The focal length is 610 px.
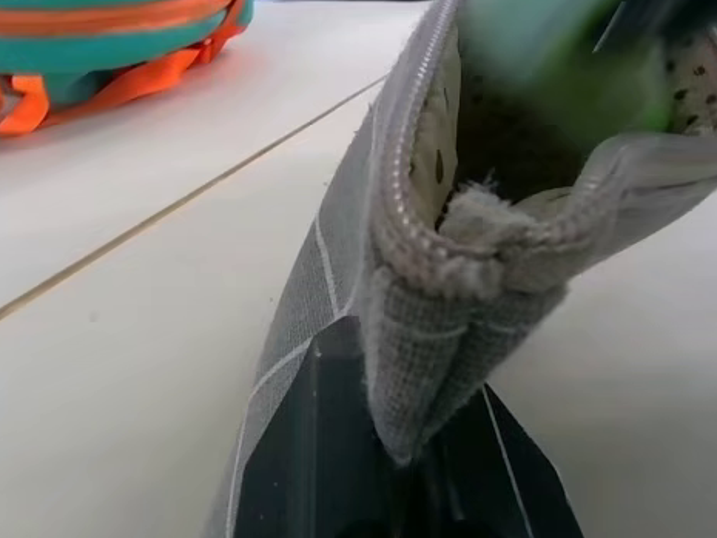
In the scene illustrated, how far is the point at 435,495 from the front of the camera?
60 mm

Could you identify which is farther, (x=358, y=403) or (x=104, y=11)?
(x=104, y=11)

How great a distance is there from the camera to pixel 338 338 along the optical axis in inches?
2.98

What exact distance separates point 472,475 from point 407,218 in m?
0.027

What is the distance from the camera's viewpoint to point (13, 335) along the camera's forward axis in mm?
221

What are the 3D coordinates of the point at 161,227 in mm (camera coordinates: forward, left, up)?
(282, 93, 19)

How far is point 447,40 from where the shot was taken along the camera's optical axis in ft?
0.275

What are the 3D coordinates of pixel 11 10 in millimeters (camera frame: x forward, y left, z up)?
(377, 218, 163)

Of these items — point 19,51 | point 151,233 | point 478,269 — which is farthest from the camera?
point 19,51

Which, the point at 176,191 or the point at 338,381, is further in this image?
the point at 176,191

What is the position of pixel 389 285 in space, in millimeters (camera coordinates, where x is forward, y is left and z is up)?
(57, -3, -2)

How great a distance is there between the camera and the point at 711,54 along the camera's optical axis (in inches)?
3.86

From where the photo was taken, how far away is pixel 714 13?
88mm

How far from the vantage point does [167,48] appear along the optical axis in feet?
1.381

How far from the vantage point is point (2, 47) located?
1.250 ft

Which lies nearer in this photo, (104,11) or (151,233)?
(151,233)

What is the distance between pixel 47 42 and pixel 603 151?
1.332 ft

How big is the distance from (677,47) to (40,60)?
0.397 m

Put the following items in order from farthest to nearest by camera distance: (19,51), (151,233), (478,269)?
(19,51) → (151,233) → (478,269)

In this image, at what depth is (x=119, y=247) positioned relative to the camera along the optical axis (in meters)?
0.269

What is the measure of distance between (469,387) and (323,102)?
0.369m

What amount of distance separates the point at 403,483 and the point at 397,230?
0.027m
